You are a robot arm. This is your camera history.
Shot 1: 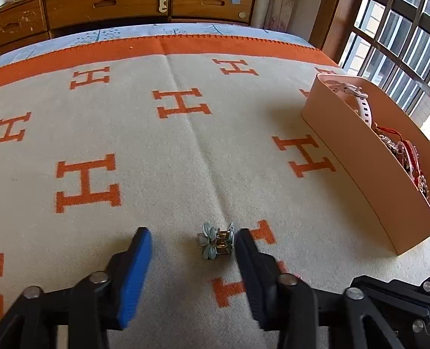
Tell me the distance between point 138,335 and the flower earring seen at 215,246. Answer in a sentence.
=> The distance of point 138,335 from the flower earring seen at 215,246 is about 0.063 meters.
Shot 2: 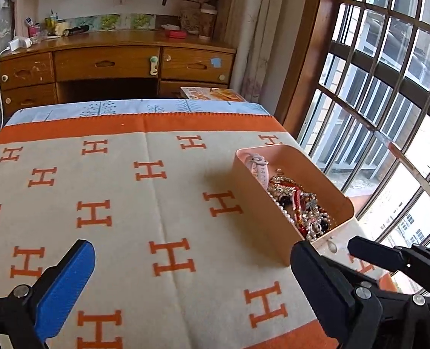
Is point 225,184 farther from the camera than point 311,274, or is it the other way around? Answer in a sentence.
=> In this photo, of point 225,184 and point 311,274, the more distant one is point 225,184.
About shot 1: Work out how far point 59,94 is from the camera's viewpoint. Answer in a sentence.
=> Along the camera's viewing axis, point 59,94 is 0.191 meters out.
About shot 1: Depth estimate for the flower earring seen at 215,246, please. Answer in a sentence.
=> Measured from the camera, the flower earring seen at 215,246 is 0.117 meters away.
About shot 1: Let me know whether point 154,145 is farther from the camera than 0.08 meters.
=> Yes
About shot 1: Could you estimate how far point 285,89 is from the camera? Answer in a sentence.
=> Relative to the camera, point 285,89 sits at a depth of 0.252 meters.
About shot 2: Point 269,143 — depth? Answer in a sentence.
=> The depth of point 269,143 is 0.469 meters.
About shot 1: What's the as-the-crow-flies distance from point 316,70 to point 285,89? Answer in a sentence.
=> The estimated distance from point 285,89 to point 316,70 is 0.119 meters.
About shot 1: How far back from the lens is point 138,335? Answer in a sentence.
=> Point 138,335 is at a depth of 0.091 meters.
